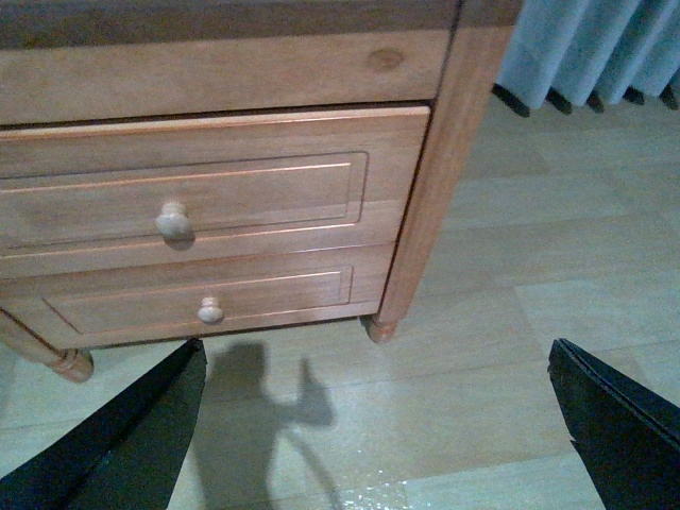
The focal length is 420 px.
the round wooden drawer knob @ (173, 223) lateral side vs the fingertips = left
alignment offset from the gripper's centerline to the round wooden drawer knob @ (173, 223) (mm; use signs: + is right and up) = [-130, -61]
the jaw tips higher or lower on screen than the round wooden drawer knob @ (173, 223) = lower
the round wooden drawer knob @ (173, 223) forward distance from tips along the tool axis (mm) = 203
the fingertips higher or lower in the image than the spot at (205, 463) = higher
